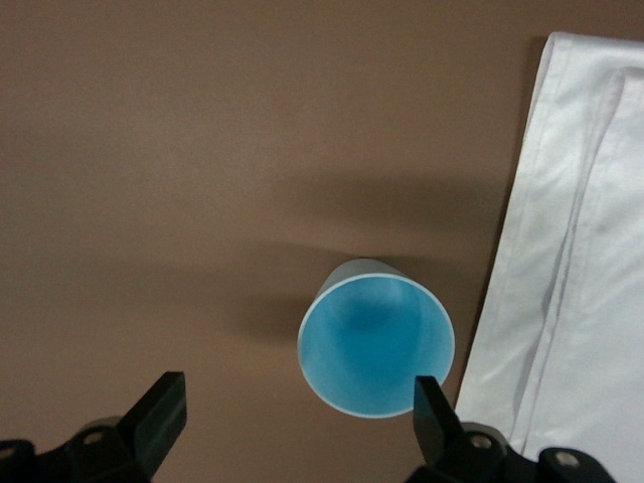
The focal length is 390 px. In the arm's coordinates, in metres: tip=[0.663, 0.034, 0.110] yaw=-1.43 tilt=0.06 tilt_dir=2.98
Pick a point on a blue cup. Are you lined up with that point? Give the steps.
Blue cup: pixel (376, 331)
Spot straight below the gripper: (306, 355)
Gap right in the image ≈ 0.044 m
Gap up in the image ≈ -0.014 m (measured parallel to the ground, though from here the point appears above the landing spot)
Image right, in the arm's axes = (cos(yaw), sin(yaw)) = (cos(-1.43), sin(-1.43)) = (0.140, -0.990)
Image up, in the arm's axes = (-sin(yaw), cos(yaw)) = (0.990, 0.140)
Move = gap right × image right + gap up × image up = 0.044 × (0.140, -0.990) + (-0.014) × (0.990, 0.140) = (-0.008, -0.046) m
Goal = tip + move = (0.663, 0.034) + (-0.008, -0.046) = (0.655, -0.012) m
Length of the move = √((-0.008)² + (-0.046)²) = 0.047 m
Lined up (within 0.02 m)? 0.047 ≥ 0.02, so no
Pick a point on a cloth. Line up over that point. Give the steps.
Cloth: pixel (555, 369)
Spot straight below the gripper: (306, 355)
Gap right in the image ≈ 0.173 m
Gap up in the image ≈ -0.046 m
Image right, in the arm's axes = (cos(yaw), sin(yaw)) = (cos(-1.43), sin(-1.43)) = (0.140, -0.990)
Image up, in the arm's axes = (-sin(yaw), cos(yaw)) = (0.990, 0.140)
Move = gap right × image right + gap up × image up = 0.173 × (0.140, -0.990) + (-0.046) × (0.990, 0.140) = (-0.021, -0.178) m
Goal = tip + move = (0.663, 0.034) + (-0.021, -0.178) = (0.642, -0.144) m
Length of the move = √((-0.021)² + (-0.178)²) = 0.179 m
Lined up already (within 0.02 m)? 0.179 ≥ 0.02, so no
